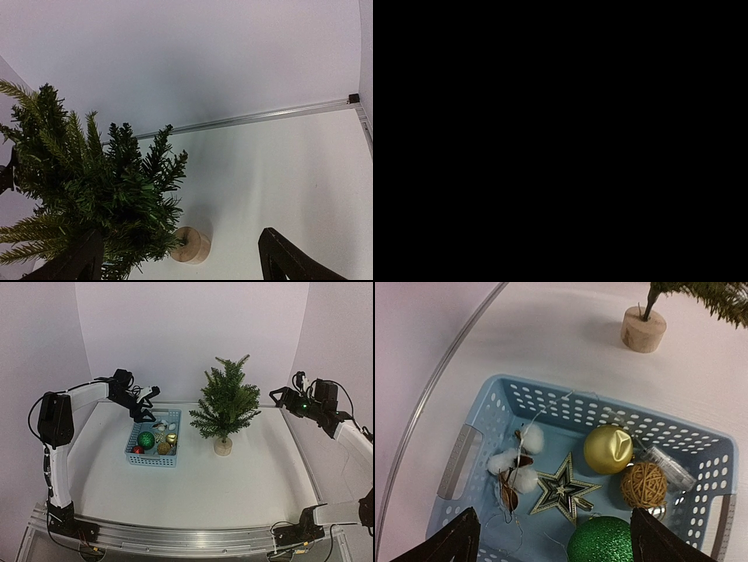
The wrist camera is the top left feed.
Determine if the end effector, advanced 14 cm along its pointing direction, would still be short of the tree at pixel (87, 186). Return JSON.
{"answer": false}
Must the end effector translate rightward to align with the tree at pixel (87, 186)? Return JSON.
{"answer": false}
